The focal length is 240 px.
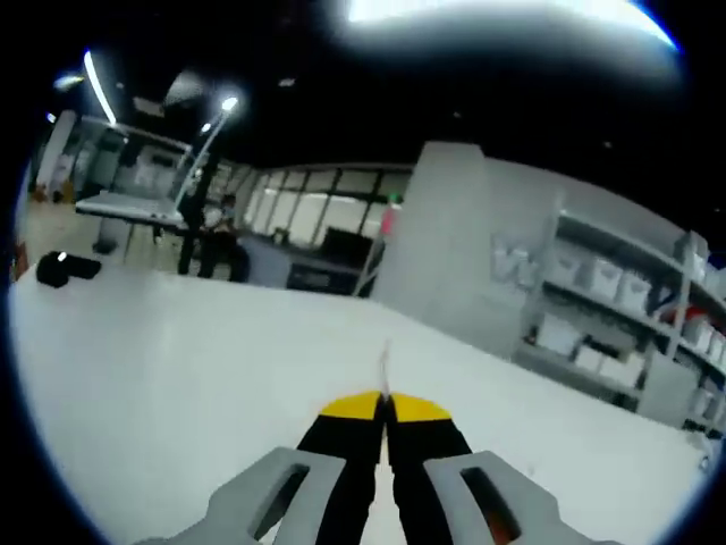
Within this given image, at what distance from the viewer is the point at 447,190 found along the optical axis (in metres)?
2.512

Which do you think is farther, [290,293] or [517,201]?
[517,201]

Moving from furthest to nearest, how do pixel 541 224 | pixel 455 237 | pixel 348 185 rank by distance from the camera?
pixel 348 185
pixel 455 237
pixel 541 224

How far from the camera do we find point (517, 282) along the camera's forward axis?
2016mm

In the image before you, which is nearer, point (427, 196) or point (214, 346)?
point (214, 346)

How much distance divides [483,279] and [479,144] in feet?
5.340

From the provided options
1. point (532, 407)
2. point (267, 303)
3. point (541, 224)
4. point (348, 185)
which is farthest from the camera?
point (348, 185)

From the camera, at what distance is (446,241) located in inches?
96.48

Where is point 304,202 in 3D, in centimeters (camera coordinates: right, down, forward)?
(-140.4, -150.8, 434.2)

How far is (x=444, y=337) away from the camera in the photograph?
81.3 cm

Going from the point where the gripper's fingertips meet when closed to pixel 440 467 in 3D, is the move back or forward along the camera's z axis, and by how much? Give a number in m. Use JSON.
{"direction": "back", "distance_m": 0.077}

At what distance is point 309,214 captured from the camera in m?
4.256

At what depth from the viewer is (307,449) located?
62 mm

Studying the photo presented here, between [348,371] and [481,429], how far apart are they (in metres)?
0.227

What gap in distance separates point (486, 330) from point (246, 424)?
229.2 cm

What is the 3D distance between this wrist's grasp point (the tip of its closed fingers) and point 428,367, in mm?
399

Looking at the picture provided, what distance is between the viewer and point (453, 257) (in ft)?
7.843

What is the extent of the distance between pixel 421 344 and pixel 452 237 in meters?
1.993

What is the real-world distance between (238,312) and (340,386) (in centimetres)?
25.6

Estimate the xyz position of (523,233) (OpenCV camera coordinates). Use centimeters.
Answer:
(143.3, -46.3, 201.8)

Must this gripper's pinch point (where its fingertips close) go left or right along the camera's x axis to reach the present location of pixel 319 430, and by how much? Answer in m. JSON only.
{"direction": "left", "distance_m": 0.032}

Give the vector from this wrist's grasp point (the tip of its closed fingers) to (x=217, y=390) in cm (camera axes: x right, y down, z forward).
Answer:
(-18.2, 6.1, 6.8)

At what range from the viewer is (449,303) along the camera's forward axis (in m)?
2.353

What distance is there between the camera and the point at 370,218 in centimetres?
356.8

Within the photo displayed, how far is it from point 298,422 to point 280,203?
16.727 feet

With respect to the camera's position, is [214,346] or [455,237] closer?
[214,346]

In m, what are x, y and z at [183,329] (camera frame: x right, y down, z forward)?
(-0.281, 0.071, 0.260)
